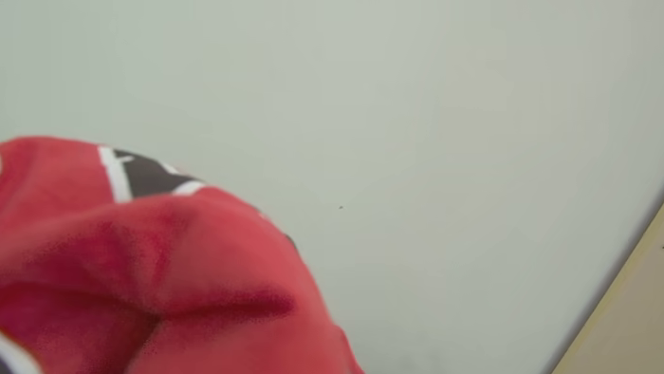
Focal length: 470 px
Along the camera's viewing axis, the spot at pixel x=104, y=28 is forty-six centimetres out.
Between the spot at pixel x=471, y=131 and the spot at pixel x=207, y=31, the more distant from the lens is the spot at pixel x=471, y=131.
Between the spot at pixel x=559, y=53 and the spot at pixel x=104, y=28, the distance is fifty-six centimetres.
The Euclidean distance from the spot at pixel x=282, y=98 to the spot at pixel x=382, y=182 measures eighteen centimetres.
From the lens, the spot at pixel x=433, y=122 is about sixty-two centimetres away.
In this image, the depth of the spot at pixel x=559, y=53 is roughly sixty-five centimetres.
